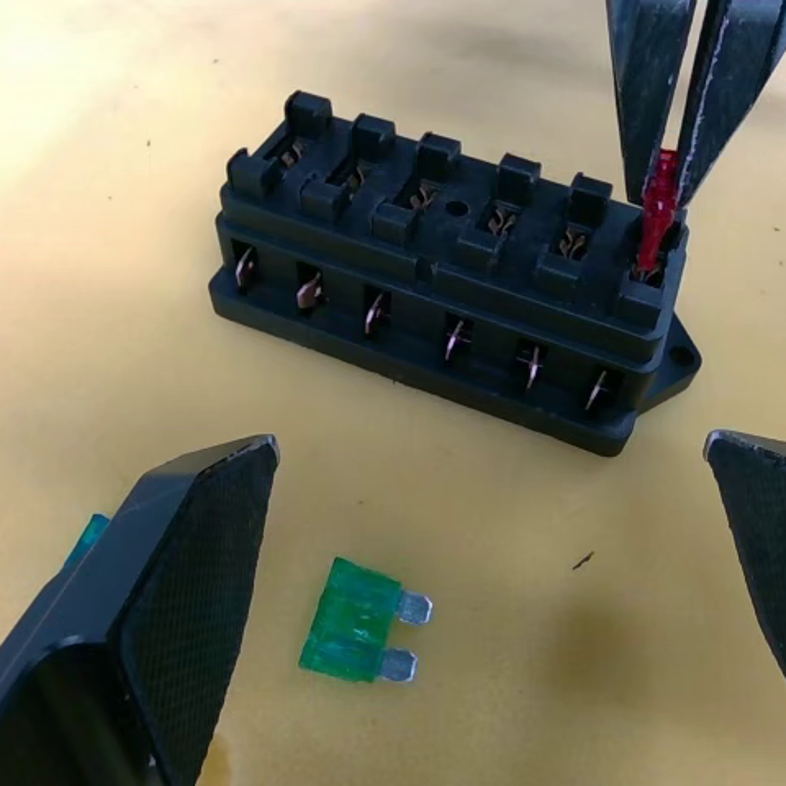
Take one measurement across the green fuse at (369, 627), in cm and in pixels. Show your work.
Real size ≈ 1.8 cm
Edges: (352, 681), (387, 575)
Size in pixels = sqrt((387 - 352)^2 + (681 - 575)^2) = 112 px
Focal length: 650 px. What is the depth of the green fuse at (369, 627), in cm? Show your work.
Distance from the camera = focal length * real size / size in pixels = 650 * 1.8 / 112 = 10.4 cm
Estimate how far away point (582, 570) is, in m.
0.12
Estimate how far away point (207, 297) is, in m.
0.15
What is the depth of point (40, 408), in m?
0.13
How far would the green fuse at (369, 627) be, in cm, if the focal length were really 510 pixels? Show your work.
Distance from the camera = focal length * real size / size in pixels = 510 * 1.8 / 112 = 8.2 cm
